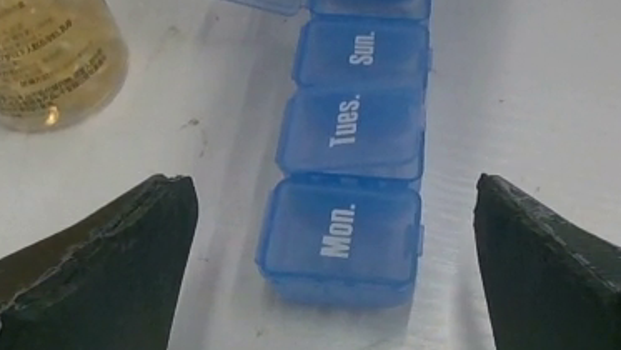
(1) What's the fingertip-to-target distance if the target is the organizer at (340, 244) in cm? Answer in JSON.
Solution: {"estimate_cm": 1.8}
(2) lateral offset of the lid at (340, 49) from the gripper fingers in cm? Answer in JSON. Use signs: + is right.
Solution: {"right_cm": 0.3}
